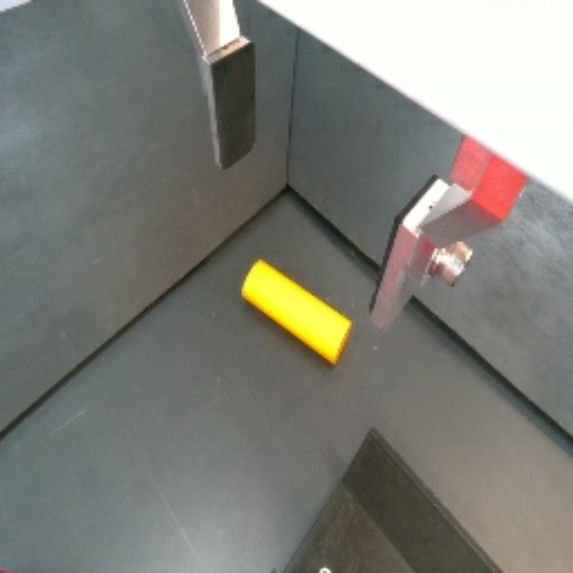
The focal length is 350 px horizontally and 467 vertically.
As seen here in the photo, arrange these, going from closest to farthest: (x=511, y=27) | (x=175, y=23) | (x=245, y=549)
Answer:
(x=511, y=27) < (x=245, y=549) < (x=175, y=23)

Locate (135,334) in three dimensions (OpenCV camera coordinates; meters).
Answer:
(-0.134, 0.032, 0.325)

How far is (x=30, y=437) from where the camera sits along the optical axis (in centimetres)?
28.1

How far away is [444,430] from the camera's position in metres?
0.29

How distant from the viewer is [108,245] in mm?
310

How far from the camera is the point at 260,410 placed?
0.29 meters

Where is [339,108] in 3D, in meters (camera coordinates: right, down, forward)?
(0.064, -0.146, 0.377)

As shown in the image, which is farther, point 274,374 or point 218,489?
point 274,374

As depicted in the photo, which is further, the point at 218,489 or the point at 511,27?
the point at 218,489

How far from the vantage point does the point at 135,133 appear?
0.32 metres

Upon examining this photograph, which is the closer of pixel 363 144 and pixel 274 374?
pixel 274 374

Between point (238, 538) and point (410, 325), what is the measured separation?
0.20m

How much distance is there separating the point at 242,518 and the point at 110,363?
6.14 inches

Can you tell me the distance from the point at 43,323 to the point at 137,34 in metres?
0.21

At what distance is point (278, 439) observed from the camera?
11.10 inches

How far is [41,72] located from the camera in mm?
279

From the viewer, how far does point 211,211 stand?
1.178 ft

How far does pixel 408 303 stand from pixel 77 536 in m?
0.31

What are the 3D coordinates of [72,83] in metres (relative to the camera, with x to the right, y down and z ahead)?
(-0.173, -0.129, 0.290)

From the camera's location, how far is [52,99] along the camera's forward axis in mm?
284

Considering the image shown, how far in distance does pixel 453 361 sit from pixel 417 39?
0.960 feet

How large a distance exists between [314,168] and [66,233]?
248mm

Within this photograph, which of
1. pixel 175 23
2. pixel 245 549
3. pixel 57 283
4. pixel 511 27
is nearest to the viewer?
pixel 511 27
